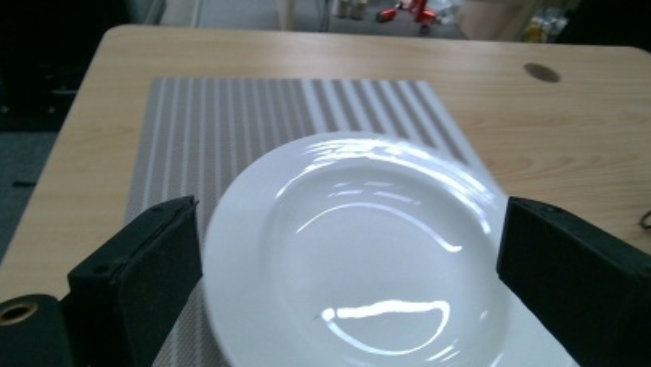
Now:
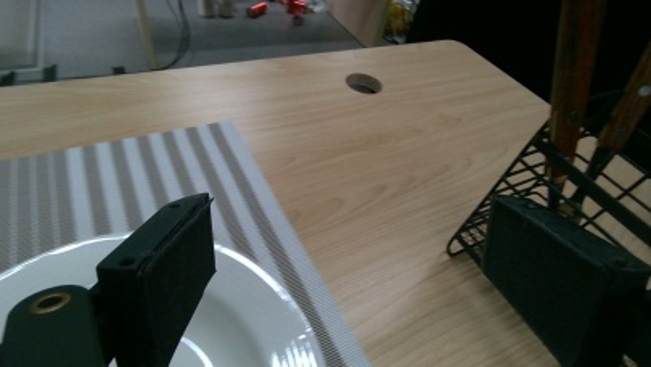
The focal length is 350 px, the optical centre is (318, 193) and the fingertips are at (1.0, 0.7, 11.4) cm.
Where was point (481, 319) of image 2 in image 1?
out of view
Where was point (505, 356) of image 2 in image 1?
out of view
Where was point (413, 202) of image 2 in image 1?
[601, 177]
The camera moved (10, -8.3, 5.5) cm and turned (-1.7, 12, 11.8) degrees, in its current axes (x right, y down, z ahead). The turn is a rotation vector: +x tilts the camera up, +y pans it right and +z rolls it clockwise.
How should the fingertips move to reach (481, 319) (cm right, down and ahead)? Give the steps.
Match in image 1: out of view, so can't triangulate
Estimated depth ≈ 26.0 cm
Right of the camera = (x − centre x) × depth / focal length = (481 − 318) × 26.0 / 350 = 12.1 cm
Down from the camera = (y − centre y) × depth / focal length = (319 − 193) × 26.0 / 350 = 9.4 cm
Offset = (right, down, depth) − fingertips = (12.1, 9.4, 26.0) − (1.0, 0.7, 11.4) = (11.1, 8.7, 14.6) cm
Would the fingertips close on that exact spot? no
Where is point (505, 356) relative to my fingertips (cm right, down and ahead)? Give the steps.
Match in image 1: out of view, so can't triangulate
Estimated depth ≈ 24.4 cm
Right of the camera ≈ 13.2 cm
Down from the camera ≈ 11.5 cm
Offset = (right, down, depth) − fingertips = (13.2, 11.5, 24.4) − (1.0, 0.7, 11.4) = (12.2, 10.8, 13.0) cm
Would the fingertips close on that exact spot? no
